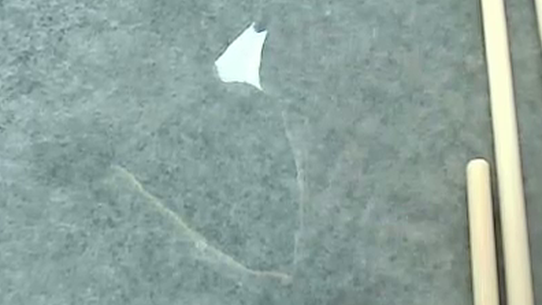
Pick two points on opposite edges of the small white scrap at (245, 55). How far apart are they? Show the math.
True size ≈ 1.1 cm
Opposite edges: (223, 54), (261, 57)
Apparent size = sqrt((261 - 223)^2 + (57 - 54)^2) = 38 px
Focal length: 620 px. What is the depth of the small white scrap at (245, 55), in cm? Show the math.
Depth = focal length * true size / apparent size = 620 * 1.1 / 38 = 17.9 cm
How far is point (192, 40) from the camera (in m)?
0.180
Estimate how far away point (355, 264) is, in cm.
16.0
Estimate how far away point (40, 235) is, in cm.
16.6
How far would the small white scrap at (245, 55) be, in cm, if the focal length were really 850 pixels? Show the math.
Depth = focal length * true size / apparent size = 850 * 1.1 / 38 = 24.6 cm
